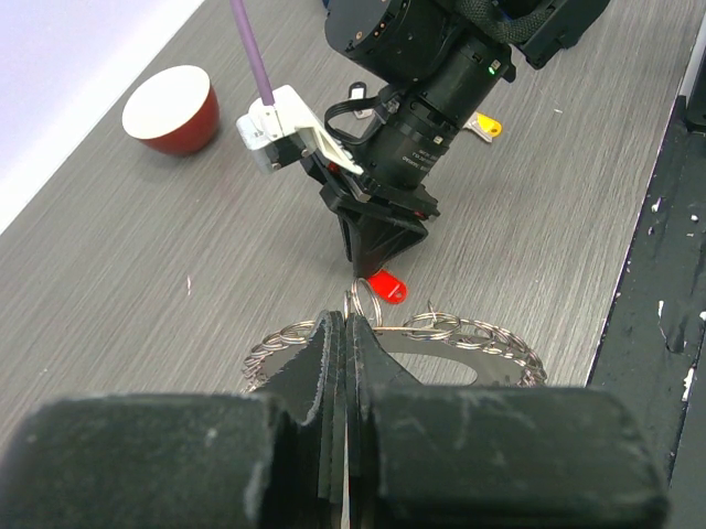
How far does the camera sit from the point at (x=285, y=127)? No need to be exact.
26 cm
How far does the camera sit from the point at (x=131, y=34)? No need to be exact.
66 cm
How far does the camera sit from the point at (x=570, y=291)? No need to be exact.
35 cm
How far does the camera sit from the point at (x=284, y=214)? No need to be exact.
46 cm
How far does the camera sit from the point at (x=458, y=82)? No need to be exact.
27 cm
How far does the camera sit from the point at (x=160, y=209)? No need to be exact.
51 cm
